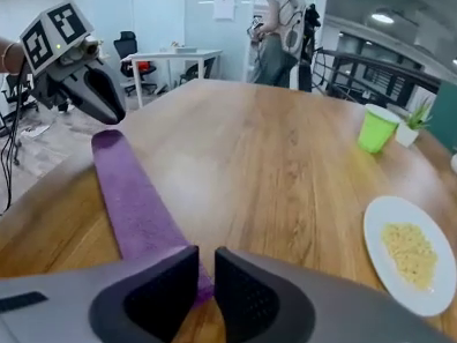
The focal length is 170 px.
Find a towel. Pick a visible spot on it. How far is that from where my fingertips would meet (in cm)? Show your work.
Where the fingertips would meet: at (199, 244), depth ~ 10.7 cm
Towel: at (136, 201), depth ~ 16.4 cm
Ahead = object depth - fingertip depth = 16.4 - 10.7 = 5.7 cm
Right of the fingertips ~ -6.7 cm
Down from the fingertips ~ -1.4 cm
Straight-line distance = sqrt(ahead**2 + right**2 + down**2) = sqrt(5.7**2 + (-6.7)**2 + (-1.4)**2) = 8.9 cm
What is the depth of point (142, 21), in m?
2.485
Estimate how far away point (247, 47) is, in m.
2.375
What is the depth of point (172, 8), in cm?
229.3
